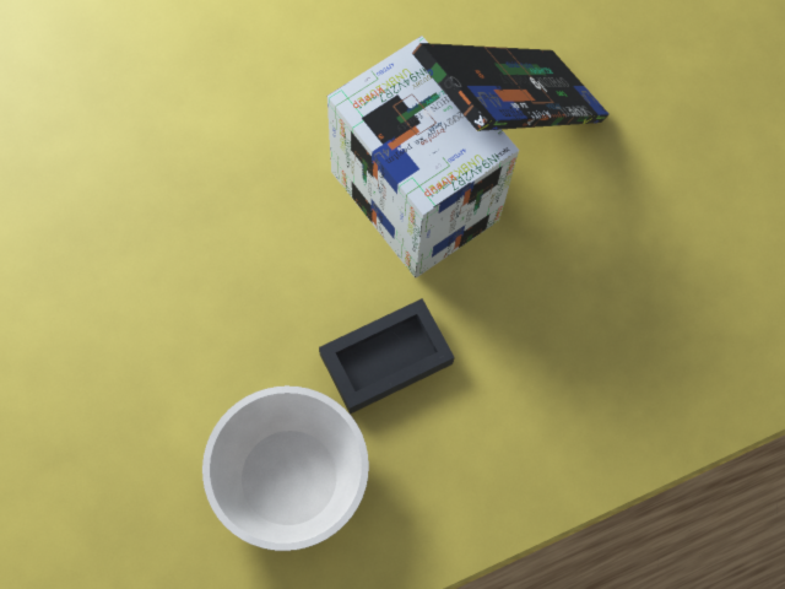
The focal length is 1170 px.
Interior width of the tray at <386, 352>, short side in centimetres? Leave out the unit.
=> 3
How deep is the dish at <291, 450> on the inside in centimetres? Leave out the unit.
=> 4
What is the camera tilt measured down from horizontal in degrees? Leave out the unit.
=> 70
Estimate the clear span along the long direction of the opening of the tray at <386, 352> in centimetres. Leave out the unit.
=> 6
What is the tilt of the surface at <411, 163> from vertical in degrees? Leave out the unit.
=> 90
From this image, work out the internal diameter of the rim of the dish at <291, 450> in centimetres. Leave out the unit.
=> 10
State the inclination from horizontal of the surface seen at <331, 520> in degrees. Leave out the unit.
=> 67
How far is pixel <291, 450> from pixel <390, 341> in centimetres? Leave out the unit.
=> 10
